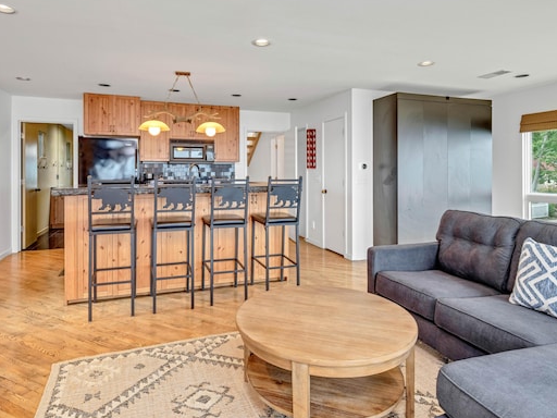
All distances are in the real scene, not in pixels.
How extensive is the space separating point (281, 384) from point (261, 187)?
2250 millimetres

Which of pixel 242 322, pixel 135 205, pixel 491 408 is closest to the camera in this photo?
pixel 491 408

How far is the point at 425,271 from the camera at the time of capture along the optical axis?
9.69 ft

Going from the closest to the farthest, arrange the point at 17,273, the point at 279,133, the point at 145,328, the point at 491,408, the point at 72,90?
the point at 491,408, the point at 145,328, the point at 17,273, the point at 72,90, the point at 279,133

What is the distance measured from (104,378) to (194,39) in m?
2.76

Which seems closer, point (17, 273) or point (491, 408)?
point (491, 408)

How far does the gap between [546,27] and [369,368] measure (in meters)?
3.35

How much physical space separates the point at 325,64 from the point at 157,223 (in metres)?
2.48

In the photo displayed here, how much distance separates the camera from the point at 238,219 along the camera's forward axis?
3.59m

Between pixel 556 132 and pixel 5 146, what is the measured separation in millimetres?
7833

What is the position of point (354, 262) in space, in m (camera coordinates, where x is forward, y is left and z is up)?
(5.27, -1.04, -0.75)

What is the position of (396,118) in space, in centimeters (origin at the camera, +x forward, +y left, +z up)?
(511, -156, 120)

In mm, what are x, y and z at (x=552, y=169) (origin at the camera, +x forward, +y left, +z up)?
(5504, -3874, 560)

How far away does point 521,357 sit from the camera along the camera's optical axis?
1.50 meters

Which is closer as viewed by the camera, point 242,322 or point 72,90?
point 242,322

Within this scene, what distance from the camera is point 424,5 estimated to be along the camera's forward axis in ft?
9.14

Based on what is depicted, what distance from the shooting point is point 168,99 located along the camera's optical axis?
5.93 m

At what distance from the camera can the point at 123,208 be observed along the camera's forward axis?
312 cm

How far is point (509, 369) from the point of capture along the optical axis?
55.5 inches

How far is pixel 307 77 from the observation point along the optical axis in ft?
15.5

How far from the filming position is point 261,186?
378 cm

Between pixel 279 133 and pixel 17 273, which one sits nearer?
pixel 17 273

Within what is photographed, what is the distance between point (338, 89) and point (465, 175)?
2.22 metres
